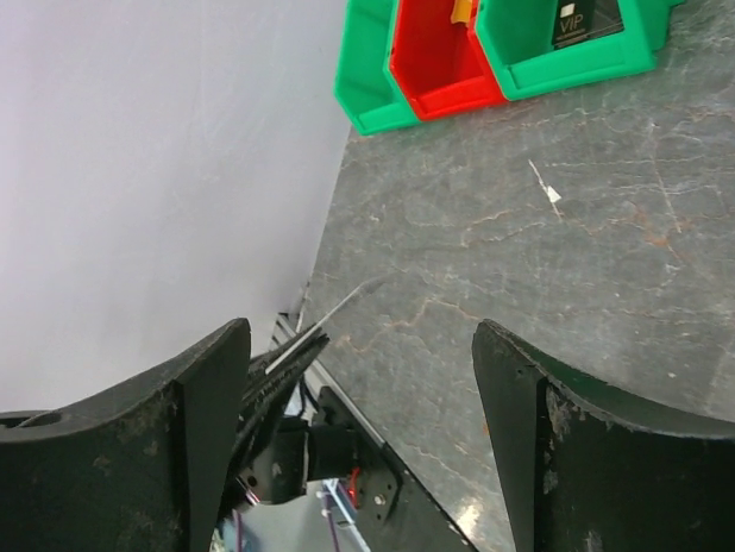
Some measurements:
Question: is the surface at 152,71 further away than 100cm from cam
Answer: Nope

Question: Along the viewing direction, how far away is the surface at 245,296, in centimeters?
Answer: 77.9

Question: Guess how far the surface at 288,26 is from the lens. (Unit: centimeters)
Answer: 65.9

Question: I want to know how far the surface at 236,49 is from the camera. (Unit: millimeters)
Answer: 639

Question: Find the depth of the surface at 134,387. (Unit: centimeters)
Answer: 9.2

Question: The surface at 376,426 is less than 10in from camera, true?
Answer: Nope

